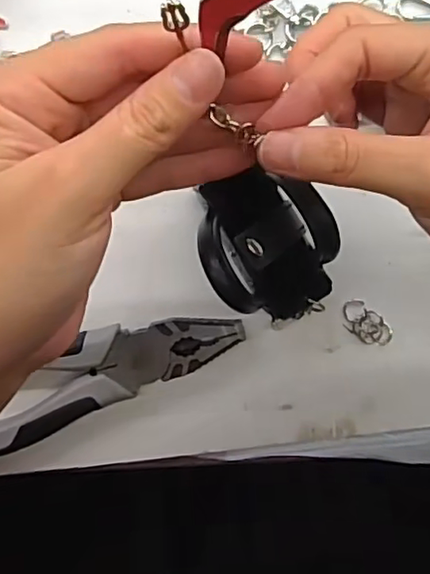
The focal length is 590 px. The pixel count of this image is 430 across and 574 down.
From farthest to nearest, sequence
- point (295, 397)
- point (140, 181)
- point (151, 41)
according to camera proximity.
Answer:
1. point (295, 397)
2. point (140, 181)
3. point (151, 41)

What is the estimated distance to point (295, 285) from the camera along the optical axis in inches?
9.74

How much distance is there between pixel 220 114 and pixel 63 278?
0.07 m

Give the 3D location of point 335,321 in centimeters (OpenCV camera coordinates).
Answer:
(6.4, 1.7, 31.2)

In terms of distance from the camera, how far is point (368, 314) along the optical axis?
31.2 centimetres

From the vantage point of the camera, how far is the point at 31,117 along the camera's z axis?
0.16 meters

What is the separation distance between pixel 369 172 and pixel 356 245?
133mm

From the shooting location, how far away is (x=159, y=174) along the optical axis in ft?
0.67

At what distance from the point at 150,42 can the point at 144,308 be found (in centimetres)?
16.9

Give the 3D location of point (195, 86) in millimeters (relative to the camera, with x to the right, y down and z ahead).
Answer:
(-6, -57, 162)

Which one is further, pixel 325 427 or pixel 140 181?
pixel 325 427

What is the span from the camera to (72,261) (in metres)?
0.16

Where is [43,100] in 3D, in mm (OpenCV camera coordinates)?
(-48, -53, 162)

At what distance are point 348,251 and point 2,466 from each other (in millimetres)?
210

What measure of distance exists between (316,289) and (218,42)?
0.395 feet

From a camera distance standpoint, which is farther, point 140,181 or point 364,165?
point 140,181

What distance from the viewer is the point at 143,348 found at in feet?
0.98

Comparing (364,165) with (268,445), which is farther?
(268,445)

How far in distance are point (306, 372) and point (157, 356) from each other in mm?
79

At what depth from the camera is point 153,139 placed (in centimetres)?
16.5

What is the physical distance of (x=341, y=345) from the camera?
0.31 m

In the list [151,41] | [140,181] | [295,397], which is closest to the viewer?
[151,41]

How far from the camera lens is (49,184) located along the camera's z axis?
0.15 m
